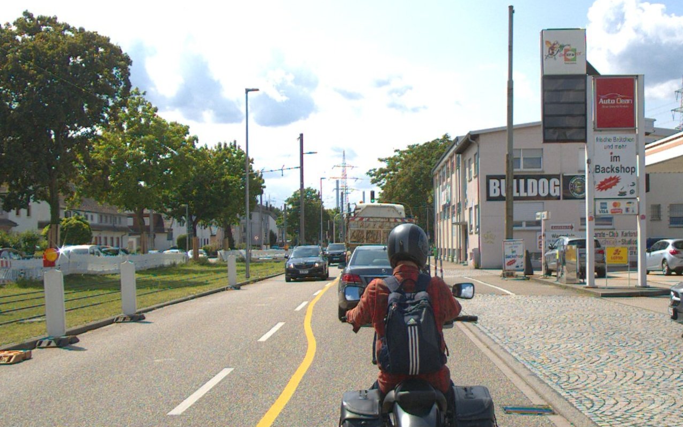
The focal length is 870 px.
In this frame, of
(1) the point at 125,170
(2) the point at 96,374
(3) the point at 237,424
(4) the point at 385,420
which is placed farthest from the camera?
(1) the point at 125,170

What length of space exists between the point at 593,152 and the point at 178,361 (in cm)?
1693

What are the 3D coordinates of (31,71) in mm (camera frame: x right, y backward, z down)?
(-13602, -39533, -5963)

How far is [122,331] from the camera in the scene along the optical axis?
16.6 metres

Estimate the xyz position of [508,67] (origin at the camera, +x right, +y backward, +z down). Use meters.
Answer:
(7.10, -36.55, -5.90)

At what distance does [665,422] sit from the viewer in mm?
7089

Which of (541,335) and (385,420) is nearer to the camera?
(385,420)

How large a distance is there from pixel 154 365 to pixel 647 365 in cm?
628

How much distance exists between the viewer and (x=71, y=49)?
40036 mm

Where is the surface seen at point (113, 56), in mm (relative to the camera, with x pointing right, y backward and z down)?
(-11271, -44237, -7410)

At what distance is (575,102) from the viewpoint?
2542 centimetres

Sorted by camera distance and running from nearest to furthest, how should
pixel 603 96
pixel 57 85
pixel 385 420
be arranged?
pixel 385 420, pixel 603 96, pixel 57 85

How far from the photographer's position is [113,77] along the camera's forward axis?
4307 cm

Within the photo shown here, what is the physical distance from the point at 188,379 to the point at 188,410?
198 cm

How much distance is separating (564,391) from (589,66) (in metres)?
18.4

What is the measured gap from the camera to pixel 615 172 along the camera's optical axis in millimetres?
25278

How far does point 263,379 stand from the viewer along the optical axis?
10028 millimetres

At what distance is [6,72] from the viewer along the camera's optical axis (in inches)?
1553

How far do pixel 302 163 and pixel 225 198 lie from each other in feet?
28.4

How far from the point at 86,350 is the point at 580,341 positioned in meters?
7.66

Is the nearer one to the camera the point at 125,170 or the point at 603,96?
the point at 603,96

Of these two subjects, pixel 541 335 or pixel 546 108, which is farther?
pixel 546 108

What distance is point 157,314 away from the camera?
67.2 ft
